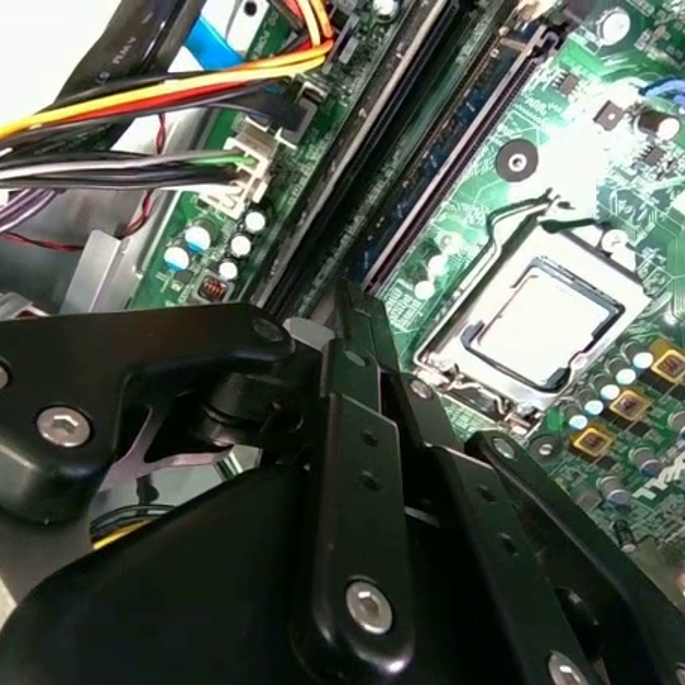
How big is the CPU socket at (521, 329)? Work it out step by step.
True span ≈ 7.1 cm
Endpoints: (466, 402), (600, 226)
Apparent span = sqrt((600 - 466)^2 + (402 - 226)^2) = 221 px
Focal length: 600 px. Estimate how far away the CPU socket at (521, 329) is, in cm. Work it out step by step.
Distance from the camera = focal length * true span / apparent span = 600 * 7.1 / 221 = 19.3 cm
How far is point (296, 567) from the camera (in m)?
0.072
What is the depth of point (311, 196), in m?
0.170
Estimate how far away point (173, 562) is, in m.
0.067
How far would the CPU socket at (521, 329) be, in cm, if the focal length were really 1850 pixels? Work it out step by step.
Distance from the camera = focal length * true span / apparent span = 1850 * 7.1 / 221 = 59.4 cm
